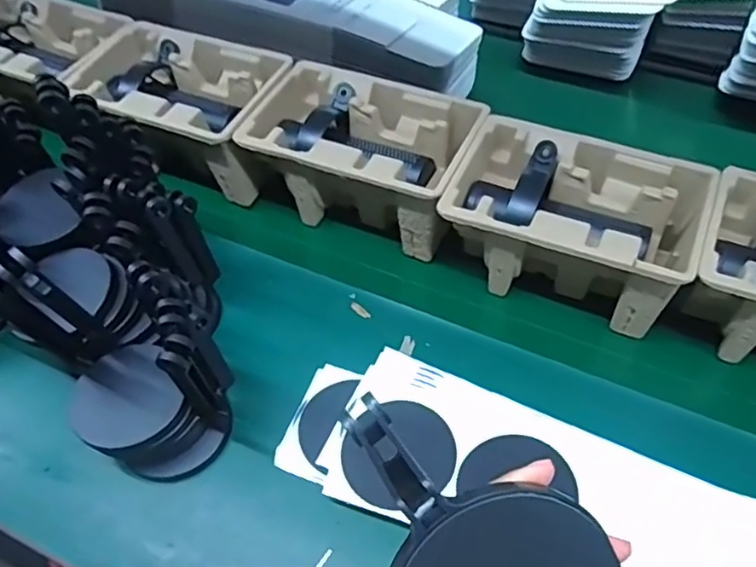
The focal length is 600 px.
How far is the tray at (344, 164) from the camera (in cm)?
64.2
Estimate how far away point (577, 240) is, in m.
0.531
